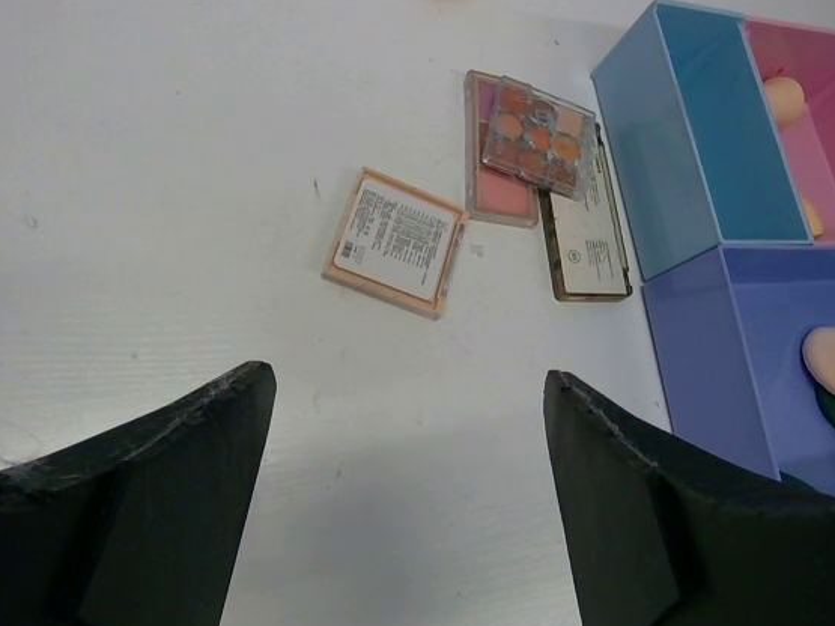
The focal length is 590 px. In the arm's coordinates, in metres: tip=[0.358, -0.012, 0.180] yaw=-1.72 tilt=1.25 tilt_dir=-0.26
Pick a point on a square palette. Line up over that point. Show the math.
Square palette: at (540, 136)
Spot straight below the gripper: (312, 456)
Gap right in the image ≈ 0.127 m
Gap up in the image ≈ 0.205 m
Image right, in the arm's axes = (cos(yaw), sin(yaw)) = (cos(-1.72), sin(-1.72)) = (-0.149, -0.989)
Image up, in the arm's axes = (-sin(yaw), cos(yaw)) = (0.989, -0.149)
Move = gap right × image right + gap up × image up = 0.127 × (-0.149, -0.989) + 0.205 × (0.989, -0.149) = (0.184, -0.156) m
Target = tip + move = (0.358, -0.012) + (0.184, -0.156) = (0.542, -0.168) m
Length of the move = √(0.184² + (-0.156)²) = 0.241 m
Lined up to begin with (within 0.02 m)? 0.241 ≥ 0.02, so no
